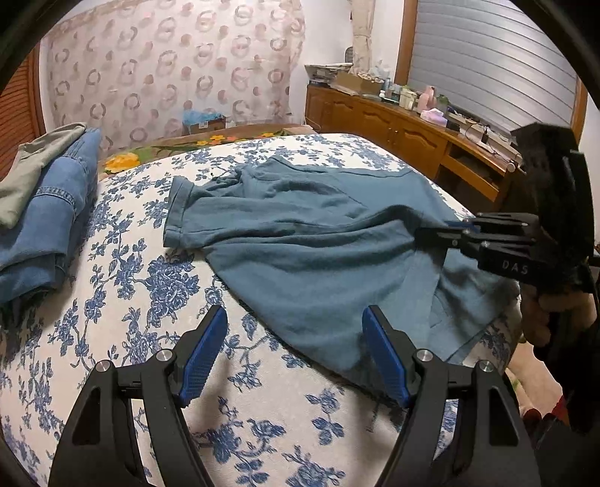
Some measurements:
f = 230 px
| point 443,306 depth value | 17.0 centimeters |
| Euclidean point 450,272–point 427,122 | 141.7 centimeters |
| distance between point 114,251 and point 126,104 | 199.7 centimeters |
